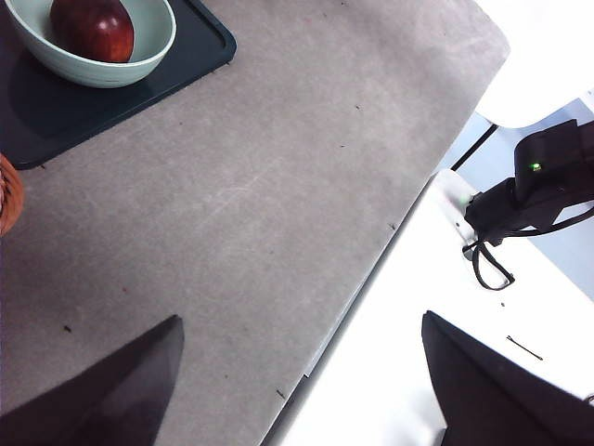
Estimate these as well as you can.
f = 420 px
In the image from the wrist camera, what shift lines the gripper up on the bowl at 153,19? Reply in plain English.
The horizontal and vertical correction to target the bowl at 153,19 is 13.3 cm to the left and 10.9 cm up.
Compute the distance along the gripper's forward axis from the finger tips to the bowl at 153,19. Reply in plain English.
For the fingertips to be even with the bowl at 153,19, the arm must advance 30.6 cm.
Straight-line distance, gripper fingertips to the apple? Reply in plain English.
The apple sits 30.7 cm from the gripper's fingertips.
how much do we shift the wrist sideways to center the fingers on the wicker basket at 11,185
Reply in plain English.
With respect to the gripper tips, the lateral displacement of the wicker basket is 16.6 cm to the left.
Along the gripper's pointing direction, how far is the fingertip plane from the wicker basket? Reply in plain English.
In the gripper's forward direction, the gap from the tips to the wicker basket measures 12.7 cm.
